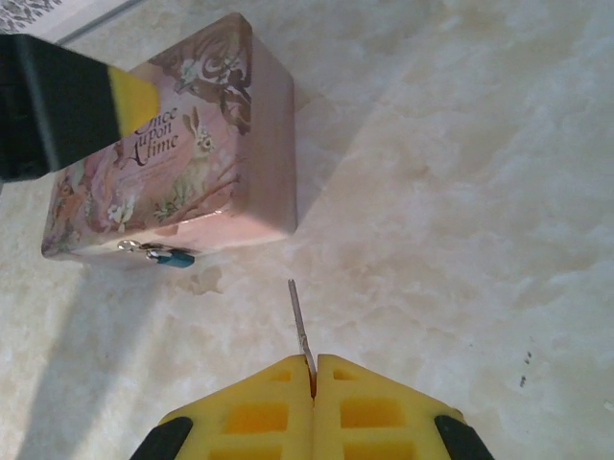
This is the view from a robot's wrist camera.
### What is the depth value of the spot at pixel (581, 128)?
240 millimetres

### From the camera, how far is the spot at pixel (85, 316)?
444 millimetres

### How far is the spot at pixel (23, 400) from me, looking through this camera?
463 millimetres

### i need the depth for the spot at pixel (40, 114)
170 millimetres

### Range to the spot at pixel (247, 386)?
75 millimetres

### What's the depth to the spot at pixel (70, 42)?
686 millimetres

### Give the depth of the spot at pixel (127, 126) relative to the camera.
194 millimetres

